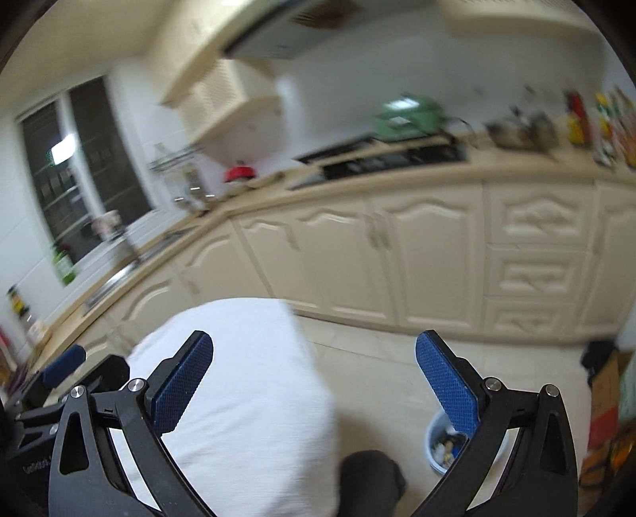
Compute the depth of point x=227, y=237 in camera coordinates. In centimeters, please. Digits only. 130.9
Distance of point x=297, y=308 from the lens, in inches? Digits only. 60.7
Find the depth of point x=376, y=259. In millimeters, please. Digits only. 988
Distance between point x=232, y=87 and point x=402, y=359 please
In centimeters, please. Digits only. 174.1
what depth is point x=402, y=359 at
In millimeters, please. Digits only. 1060
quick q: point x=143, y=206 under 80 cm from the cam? No.
